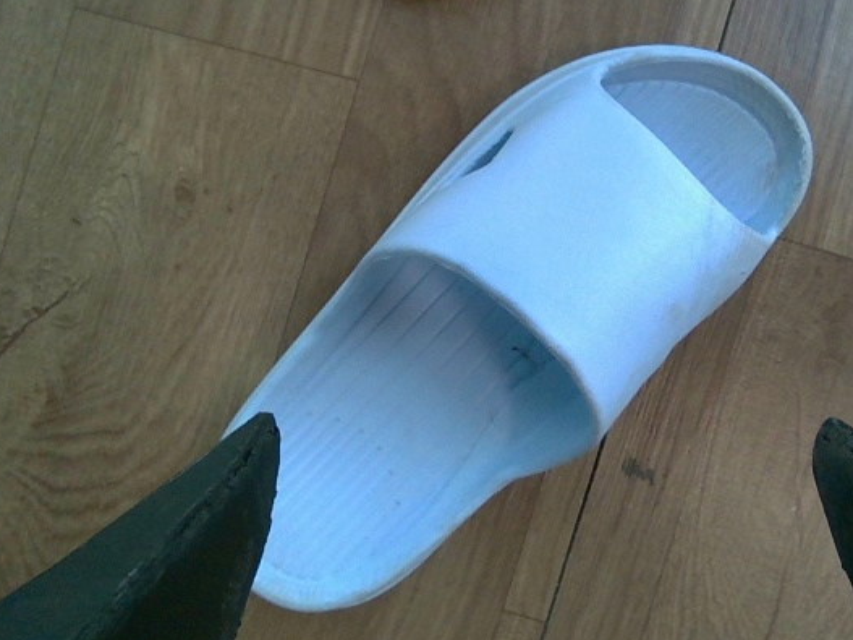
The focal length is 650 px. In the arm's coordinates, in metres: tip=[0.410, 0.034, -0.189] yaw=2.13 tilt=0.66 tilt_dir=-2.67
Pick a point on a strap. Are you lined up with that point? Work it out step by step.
Strap: pixel (575, 219)
Spot straight below the gripper: (491, 402)
Error right in the picture ≈ 0.020 m
Error up in the picture ≈ 0.055 m
Picture right, in the arm's axes = (cos(yaw), sin(yaw)) = (cos(2.13), sin(2.13)) = (-0.531, 0.848)
Picture up, in the arm's axes = (-sin(yaw), cos(yaw)) = (-0.848, -0.531)
Move = error right × picture right + error up × picture up = 0.020 × (-0.531, 0.848) + 0.055 × (-0.848, -0.531) = (-0.057, -0.012) m
Target = tip + move = (0.410, 0.034) + (-0.057, -0.012) = (0.353, 0.022) m
Distance to move = √((-0.057)² + (-0.012)²) = 0.058 m
Lined up (within 0.02 m)? 0.058 ≥ 0.02, so no
